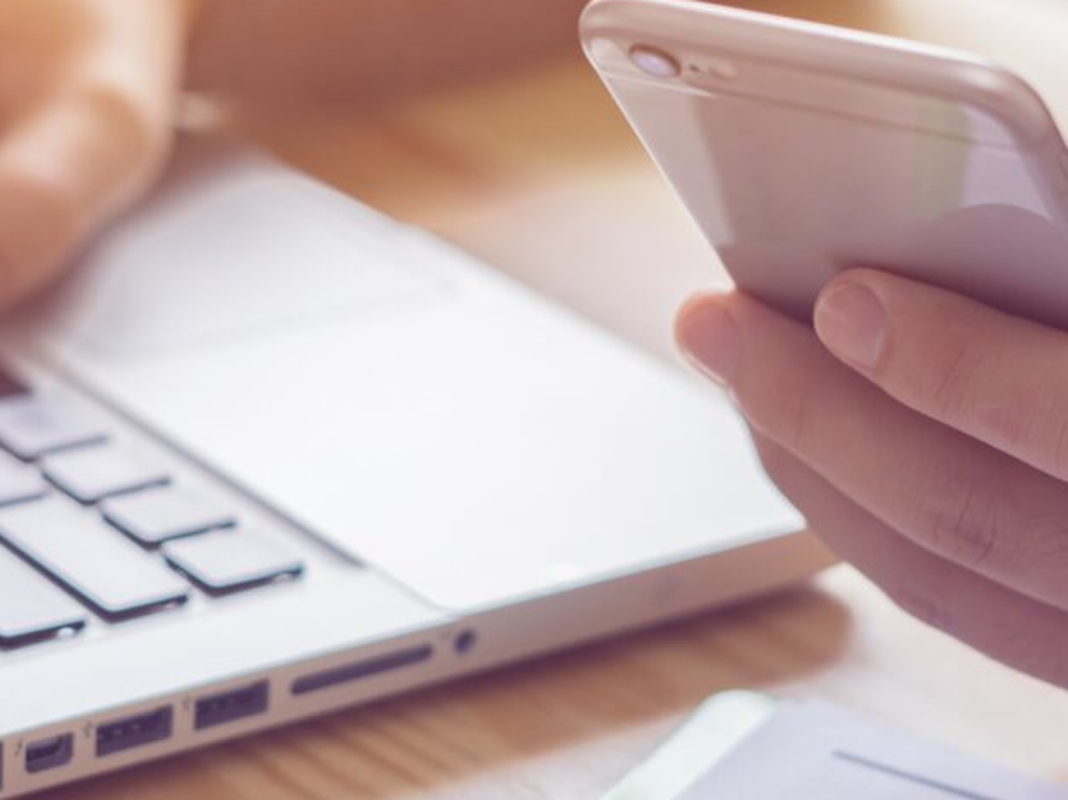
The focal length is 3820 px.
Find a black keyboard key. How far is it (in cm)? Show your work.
Pixel: (90, 558)
Edge pixels: (0, 512), (181, 605)
Apparent size = √((181 - 0)² + (605 - 512)²) = 203 px
Actual size ≈ 3.2 cm
Distance from the camera = focal length × actual size / apparent size = 3820 × 3.2 / 203 = 60.2 cm
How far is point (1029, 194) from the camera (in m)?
0.52
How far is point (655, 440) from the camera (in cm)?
65.9
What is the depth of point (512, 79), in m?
0.86
